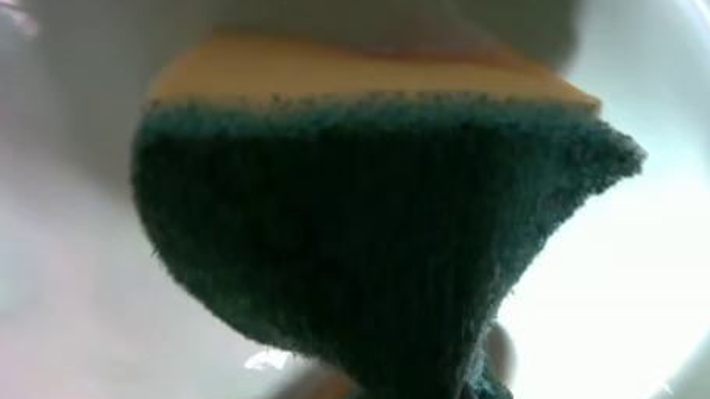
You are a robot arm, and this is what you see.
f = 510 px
* **more distant: the point at (22,145) or the point at (699,348):** The point at (699,348)
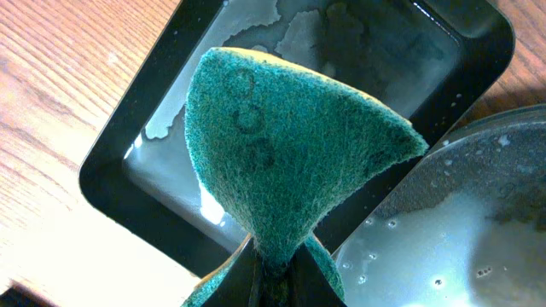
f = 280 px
* **more distant: the point at (348,152) or the point at (113,141):** The point at (113,141)
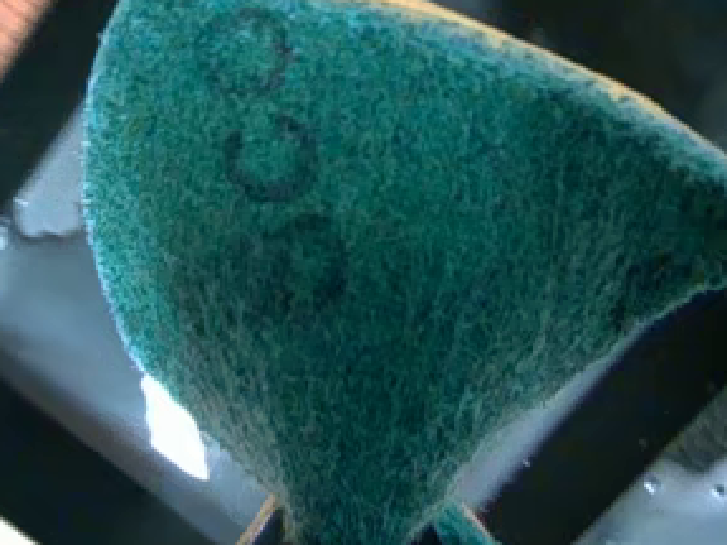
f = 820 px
* **more distant: the point at (405,311) or the point at (652,26):** The point at (652,26)
